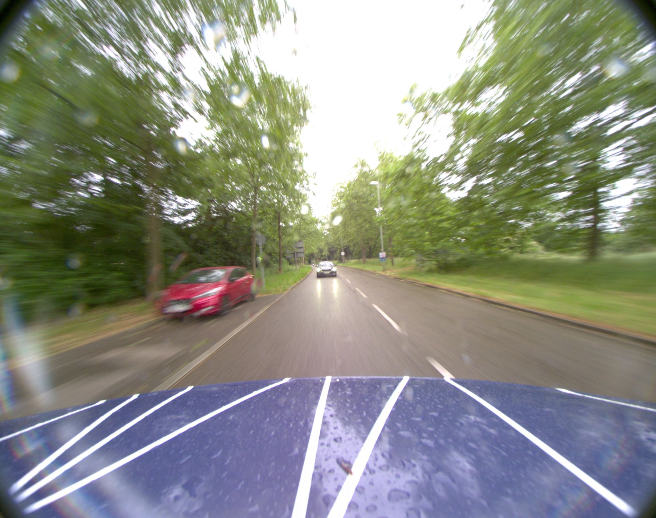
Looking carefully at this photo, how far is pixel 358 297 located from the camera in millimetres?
9571

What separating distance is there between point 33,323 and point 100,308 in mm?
3038

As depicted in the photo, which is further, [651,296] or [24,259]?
[24,259]

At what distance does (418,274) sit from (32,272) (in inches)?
680

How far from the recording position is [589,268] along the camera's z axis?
750 cm

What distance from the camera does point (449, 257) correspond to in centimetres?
1608

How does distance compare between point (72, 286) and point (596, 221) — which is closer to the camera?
point (72, 286)

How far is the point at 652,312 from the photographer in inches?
188

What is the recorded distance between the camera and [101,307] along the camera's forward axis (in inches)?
361

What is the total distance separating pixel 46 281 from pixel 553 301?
15.6m

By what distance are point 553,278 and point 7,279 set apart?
17.8 metres

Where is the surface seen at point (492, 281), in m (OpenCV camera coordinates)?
(6.87, 0.84, 9.73)

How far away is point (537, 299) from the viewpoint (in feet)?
21.8

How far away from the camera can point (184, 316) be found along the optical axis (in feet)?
19.0

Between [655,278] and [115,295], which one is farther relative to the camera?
[115,295]

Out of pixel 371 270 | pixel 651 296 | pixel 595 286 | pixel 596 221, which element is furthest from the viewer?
pixel 371 270

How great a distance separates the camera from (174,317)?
228 inches

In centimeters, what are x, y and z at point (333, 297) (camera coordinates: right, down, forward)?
(19, 158, 1027)

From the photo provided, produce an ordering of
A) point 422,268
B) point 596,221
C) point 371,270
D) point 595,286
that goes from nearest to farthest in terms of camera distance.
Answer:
point 595,286
point 596,221
point 422,268
point 371,270

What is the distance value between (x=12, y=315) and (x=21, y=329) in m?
0.47

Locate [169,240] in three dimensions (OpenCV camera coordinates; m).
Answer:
(-7.26, -0.94, 10.50)

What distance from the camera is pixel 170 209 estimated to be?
17.5 m

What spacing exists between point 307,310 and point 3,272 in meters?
9.10
